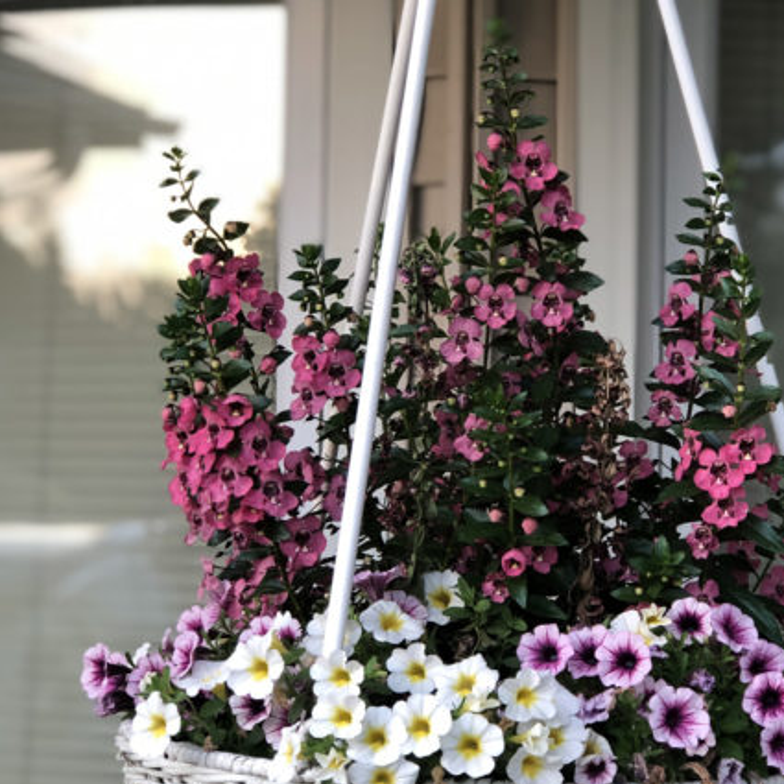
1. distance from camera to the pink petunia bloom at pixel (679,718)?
89 centimetres
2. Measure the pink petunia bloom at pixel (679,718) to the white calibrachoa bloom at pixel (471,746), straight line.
10 centimetres
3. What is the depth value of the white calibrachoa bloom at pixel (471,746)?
85 centimetres
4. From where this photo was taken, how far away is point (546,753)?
85 centimetres
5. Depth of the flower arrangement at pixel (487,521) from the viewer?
96 centimetres
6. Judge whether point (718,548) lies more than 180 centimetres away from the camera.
no
